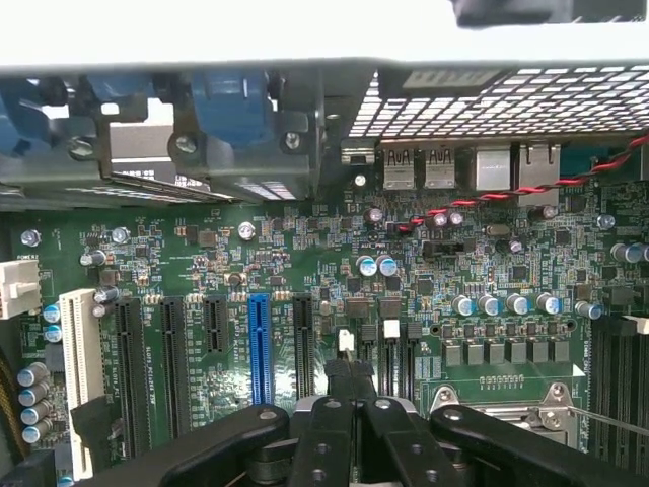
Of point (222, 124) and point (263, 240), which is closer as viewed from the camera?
point (222, 124)

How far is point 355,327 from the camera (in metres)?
0.19

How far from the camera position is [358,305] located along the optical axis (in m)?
0.19

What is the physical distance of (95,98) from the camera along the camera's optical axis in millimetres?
75

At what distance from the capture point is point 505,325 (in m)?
0.19

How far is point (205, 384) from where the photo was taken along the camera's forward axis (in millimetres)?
193

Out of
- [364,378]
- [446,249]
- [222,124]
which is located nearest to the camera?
[222,124]

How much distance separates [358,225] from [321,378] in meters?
0.08

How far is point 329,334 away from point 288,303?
0.079 feet

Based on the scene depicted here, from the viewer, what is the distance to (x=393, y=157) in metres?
0.17

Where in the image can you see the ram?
(346, 350)

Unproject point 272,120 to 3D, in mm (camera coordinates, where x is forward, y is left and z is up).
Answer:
(72, 9, 23)

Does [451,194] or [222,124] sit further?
[451,194]

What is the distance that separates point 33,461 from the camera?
0.608 feet

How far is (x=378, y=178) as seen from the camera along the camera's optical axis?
0.603 feet

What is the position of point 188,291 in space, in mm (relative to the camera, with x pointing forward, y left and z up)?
(190, 64, -21)

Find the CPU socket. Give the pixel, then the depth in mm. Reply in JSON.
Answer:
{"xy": [515, 414], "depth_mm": 192}

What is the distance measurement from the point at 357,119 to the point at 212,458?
9.8cm

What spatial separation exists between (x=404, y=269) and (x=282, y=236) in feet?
0.20
